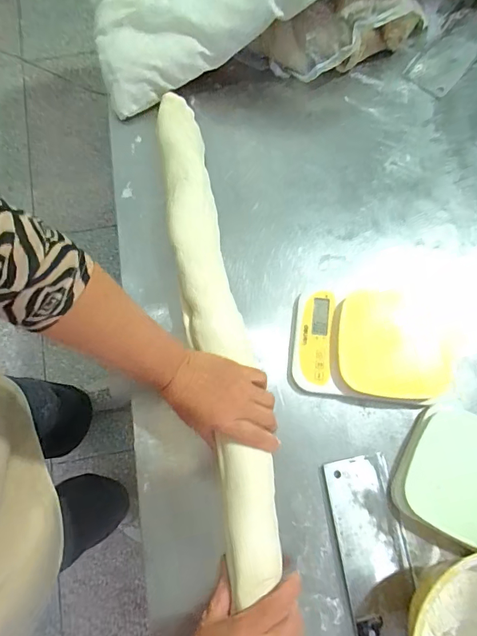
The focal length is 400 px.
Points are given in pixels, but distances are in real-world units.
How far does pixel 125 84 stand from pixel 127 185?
0.155 meters

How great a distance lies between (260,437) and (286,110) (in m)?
0.527

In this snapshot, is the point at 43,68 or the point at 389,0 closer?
the point at 389,0

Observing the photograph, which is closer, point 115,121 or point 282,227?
point 282,227

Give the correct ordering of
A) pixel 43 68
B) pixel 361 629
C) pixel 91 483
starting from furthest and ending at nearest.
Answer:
pixel 43 68 > pixel 91 483 > pixel 361 629

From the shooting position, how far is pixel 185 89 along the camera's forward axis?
0.659 meters

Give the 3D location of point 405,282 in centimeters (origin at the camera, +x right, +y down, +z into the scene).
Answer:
(24.2, -5.0, 57.8)

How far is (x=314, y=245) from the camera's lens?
586 millimetres

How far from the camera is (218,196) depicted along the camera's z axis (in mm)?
613

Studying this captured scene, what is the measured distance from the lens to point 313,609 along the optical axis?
444mm

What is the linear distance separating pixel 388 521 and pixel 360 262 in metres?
0.348

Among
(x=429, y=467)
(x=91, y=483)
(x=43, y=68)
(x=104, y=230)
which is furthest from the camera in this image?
(x=43, y=68)

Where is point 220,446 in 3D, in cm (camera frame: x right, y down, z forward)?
(-2.0, 14.9, 45.3)

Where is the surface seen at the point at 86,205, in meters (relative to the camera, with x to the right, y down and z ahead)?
(-0.533, -0.390, 1.461)

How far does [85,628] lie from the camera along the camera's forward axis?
3.587 feet

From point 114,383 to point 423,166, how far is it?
1.005 m

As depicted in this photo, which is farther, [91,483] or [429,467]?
[91,483]

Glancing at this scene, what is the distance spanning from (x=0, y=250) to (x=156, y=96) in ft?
1.439

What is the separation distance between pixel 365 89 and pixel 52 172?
1.248m

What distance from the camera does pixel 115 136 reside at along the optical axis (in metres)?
0.645

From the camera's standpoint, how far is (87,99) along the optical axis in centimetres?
161.4

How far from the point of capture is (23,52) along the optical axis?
5.361 feet

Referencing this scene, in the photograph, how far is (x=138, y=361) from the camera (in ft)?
1.358
